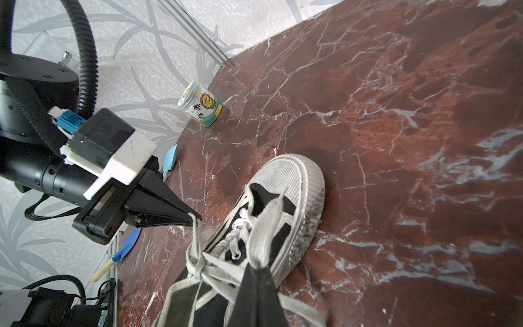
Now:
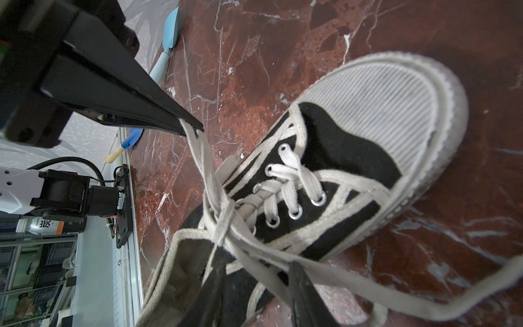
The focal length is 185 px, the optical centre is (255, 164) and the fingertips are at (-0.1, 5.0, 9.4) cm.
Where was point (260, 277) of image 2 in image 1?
[229, 296]
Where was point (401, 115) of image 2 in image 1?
[288, 179]
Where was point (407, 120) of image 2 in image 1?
[291, 180]
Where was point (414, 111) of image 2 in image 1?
[292, 176]
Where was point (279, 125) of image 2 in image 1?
[239, 199]
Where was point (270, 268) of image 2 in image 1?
[235, 288]
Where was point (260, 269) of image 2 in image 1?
[229, 290]
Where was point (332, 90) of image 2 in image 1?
[263, 174]
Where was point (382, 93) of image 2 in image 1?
[281, 171]
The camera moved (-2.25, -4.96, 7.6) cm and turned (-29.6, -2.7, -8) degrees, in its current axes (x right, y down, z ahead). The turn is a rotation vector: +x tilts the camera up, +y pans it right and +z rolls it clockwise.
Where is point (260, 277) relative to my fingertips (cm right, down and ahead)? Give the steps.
Same point in image 1: (229, 296)
Lens distortion: small
With the camera's turn undone = (229, 296) rotated by (29.6, 2.7, 8) degrees = (233, 180)
Shift in y = 180 - 277 = -97 px
Pixels from centre = 180 - 164 = 16 px
Depth = (focal length × move down - pixels from centre × move ahead) / shift = (185 × (-4.96) - 16 × 7.6) / (-97) = (-917.6 - 121.6) / (-97) = -1039.2 / (-97) = 10.7 cm
Right of the camera ≈ 0.3 cm
Down from the camera ≈ 6.1 cm
From the fingertips = (right, down, depth) - fingertips = (0.3, 6.1, 10.7) - (-0.1, 5.0, 9.4) = (0.4, 1.1, 1.3) cm
If I closed now, would that point be between the fingertips? maybe
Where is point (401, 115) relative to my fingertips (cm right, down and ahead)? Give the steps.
Same point in image 1: (288, 179)
Lens distortion: small
With the camera's turn undone = (288, 179) rotated by (29.6, 2.7, 8) degrees = (305, 84)
Shift in x = 305 - 401 = -96 px
Pixels from centre = 305 - 255 = 50 px
Depth = (focal length × move right - pixels from centre × move ahead) / shift = (185 × (-2.25) - 50 × 7.6) / (-96) = (-416.25 - 380) / (-96) = -796.25 / (-96) = 8.3 cm
Right of the camera = (x - centre x) × depth / focal length = (401 - 255) × 8.3 / 185 = 6.6 cm
Down from the camera = (y - centre y) × depth / focal length = (115 - 164) × 8.3 / 185 = -2.2 cm
From the fingertips = (right, down, depth) - fingertips = (6.6, -2.2, 8.3) - (-0.1, 5.0, 9.4) = (6.7, -7.2, -1.1) cm
If I closed now, would that point be between the fingertips? no
